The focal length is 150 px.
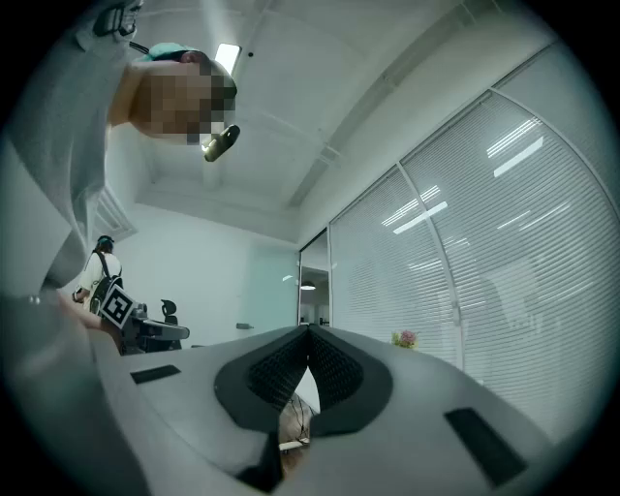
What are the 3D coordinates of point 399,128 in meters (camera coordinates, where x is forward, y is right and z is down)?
(1.151, 0.936, -1.290)

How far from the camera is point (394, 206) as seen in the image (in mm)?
1140

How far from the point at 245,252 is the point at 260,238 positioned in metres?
0.351

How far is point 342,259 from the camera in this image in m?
1.568

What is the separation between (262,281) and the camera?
2105mm

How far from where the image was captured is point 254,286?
6.621 ft

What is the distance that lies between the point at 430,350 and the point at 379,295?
1.755 ft

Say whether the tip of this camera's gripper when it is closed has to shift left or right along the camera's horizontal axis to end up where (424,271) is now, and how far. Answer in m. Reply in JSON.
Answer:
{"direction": "right", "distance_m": 0.746}

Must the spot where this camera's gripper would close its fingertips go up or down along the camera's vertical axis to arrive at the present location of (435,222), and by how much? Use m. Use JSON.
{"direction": "up", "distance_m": 0.235}

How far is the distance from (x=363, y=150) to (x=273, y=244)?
1.960 meters

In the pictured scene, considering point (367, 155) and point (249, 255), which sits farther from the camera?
point (249, 255)

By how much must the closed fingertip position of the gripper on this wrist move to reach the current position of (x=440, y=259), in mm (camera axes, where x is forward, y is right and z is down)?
(631, 807, 7)

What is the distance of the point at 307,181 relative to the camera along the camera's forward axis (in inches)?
104.57

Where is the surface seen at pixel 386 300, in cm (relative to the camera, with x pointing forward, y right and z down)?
(100.9, 56.5, 39.1)

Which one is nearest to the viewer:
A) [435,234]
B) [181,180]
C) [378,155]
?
[435,234]

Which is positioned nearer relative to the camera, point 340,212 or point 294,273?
point 340,212

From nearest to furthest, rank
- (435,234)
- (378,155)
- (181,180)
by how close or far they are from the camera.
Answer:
(435,234)
(378,155)
(181,180)

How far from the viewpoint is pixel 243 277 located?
1.992m

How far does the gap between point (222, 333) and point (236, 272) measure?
0.860 metres

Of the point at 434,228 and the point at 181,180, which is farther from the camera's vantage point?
the point at 181,180

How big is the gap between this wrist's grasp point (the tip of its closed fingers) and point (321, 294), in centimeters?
274.5

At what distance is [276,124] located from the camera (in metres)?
1.697

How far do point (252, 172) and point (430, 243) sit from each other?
2793mm

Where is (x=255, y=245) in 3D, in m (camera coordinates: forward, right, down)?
(2.279, -0.912, -0.062)

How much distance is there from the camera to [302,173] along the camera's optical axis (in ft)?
7.727

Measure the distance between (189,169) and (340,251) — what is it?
297.4cm

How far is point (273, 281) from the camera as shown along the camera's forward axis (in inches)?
86.23
